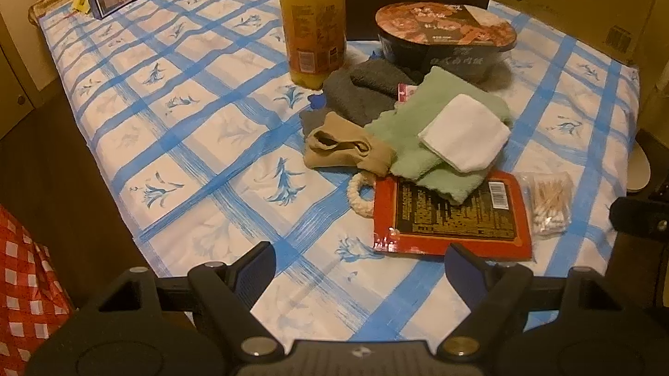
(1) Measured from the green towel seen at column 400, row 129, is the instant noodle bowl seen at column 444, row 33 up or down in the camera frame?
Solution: up
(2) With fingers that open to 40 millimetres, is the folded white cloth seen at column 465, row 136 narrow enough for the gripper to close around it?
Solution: nope
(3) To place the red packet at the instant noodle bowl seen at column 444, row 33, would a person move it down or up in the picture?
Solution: up
